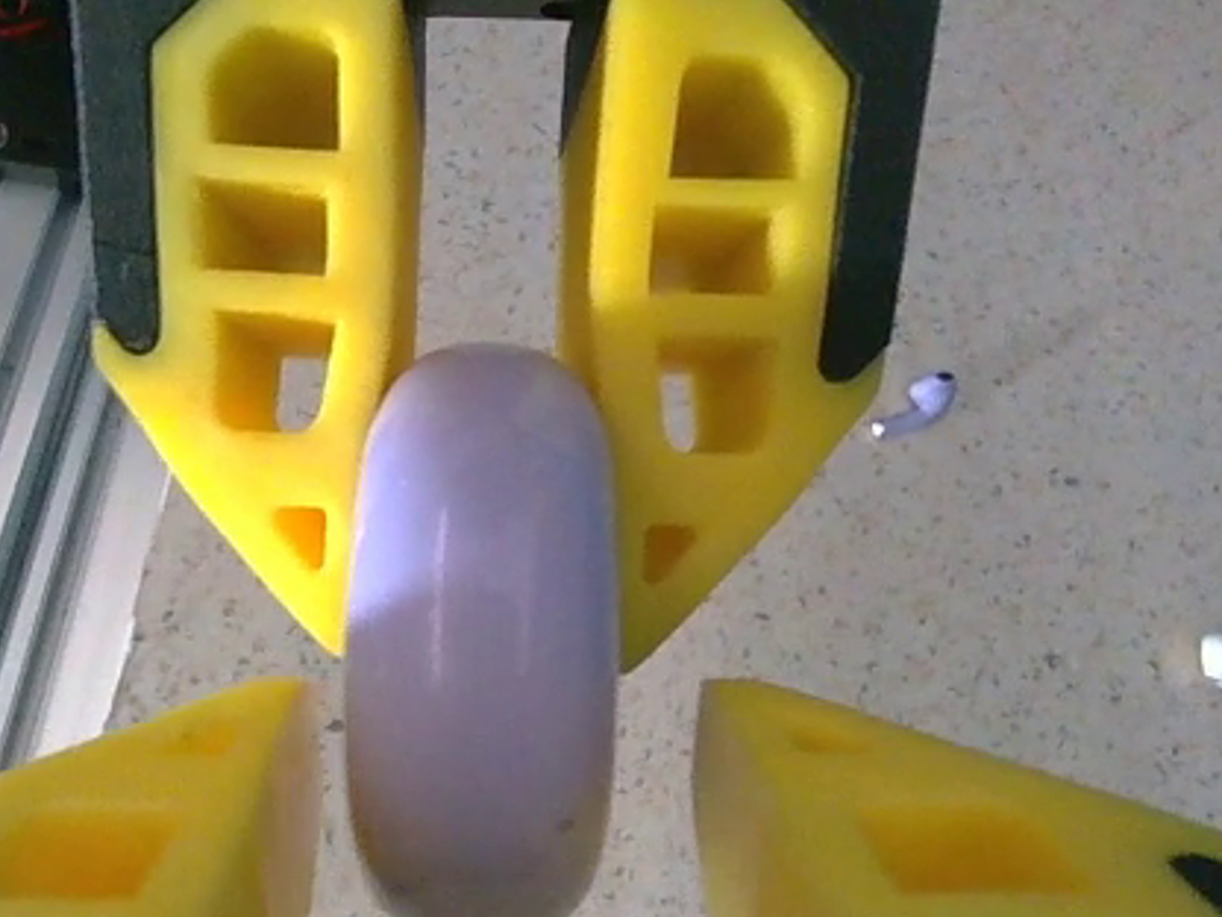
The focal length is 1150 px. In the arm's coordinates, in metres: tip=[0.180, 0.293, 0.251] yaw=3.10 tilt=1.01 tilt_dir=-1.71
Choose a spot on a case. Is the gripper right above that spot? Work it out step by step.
Case: pixel (477, 656)
Where the gripper would land: (506, 739)
Offset right in the image ≈ -0.005 m
Offset up in the image ≈ 0.002 m
Image right, in the arm's axes = (cos(yaw), sin(yaw)) = (cos(3.10), sin(3.10)) = (-0.999, 0.042)
Image up, in the arm's axes = (-sin(yaw), cos(yaw)) = (-0.042, -0.999)
Move = offset right × image right + offset up × image up = -0.005 × (-0.999, 0.042) + 0.002 × (-0.042, -0.999) = (0.005, -0.002) m
Target = tip + move = (0.180, 0.293) + (0.005, -0.002) = (0.185, 0.291) m
Length of the move = √(0.005² + (-0.002)²) = 0.005 m
Lined up (within 0.02 m)? 0.005 < 0.02, so yes
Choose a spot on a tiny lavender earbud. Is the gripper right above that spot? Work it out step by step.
Tiny lavender earbud: pixel (917, 401)
Where the gripper would land: (506, 739)
Offset right in the image ≈ 0.177 m
Offset up in the image ≈ 0.156 m
Image right, in the arm's axes = (cos(yaw), sin(yaw)) = (cos(3.10), sin(3.10)) = (-0.999, 0.042)
Image up, in the arm's axes = (-sin(yaw), cos(yaw)) = (-0.042, -0.999)
Move = offset right × image right + offset up × image up = 0.177 × (-0.999, 0.042) + 0.156 × (-0.042, -0.999) = (-0.183, -0.148) m
Target = tip + move = (0.180, 0.293) + (-0.183, -0.148) = (-0.003, 0.145) m
Length of the move = √((-0.183)² + (-0.148)²) = 0.235 m
Lined up (within 0.02 m)? 0.235 ≥ 0.02, so no
